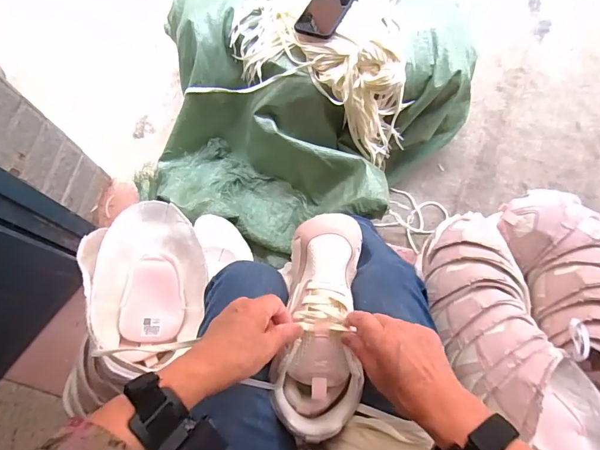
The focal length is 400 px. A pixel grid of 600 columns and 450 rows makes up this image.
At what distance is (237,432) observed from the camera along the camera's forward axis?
0.41 meters

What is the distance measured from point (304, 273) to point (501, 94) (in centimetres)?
98.6

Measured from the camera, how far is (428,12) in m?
0.80

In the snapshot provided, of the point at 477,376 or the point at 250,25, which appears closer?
the point at 477,376

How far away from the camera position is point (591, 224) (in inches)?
26.67

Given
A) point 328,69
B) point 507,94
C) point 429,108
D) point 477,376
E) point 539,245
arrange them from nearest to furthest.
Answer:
point 477,376
point 539,245
point 328,69
point 429,108
point 507,94

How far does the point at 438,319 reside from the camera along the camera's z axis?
2.192 feet

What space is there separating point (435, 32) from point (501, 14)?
653 mm

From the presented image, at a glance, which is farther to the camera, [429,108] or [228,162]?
[228,162]

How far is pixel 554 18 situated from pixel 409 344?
4.488 ft

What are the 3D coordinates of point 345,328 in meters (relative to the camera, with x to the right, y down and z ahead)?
(0.049, 0.112, 0.437)

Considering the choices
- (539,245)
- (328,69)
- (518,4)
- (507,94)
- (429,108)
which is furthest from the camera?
(518,4)

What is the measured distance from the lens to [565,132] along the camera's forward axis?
108.6 cm

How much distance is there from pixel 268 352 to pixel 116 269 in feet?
0.93

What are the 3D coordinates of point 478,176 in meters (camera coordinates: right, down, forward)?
(0.463, -0.127, 1.027)

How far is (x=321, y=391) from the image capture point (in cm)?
43.0

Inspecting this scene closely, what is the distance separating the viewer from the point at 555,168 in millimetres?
1040

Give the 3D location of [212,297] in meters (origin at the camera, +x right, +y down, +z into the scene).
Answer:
(-0.109, 0.090, 0.500)

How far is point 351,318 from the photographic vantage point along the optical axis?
1.345ft

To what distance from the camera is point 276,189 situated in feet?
3.14

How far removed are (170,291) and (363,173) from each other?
0.46m

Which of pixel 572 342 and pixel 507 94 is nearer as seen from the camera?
pixel 572 342

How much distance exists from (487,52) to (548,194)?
0.70 metres
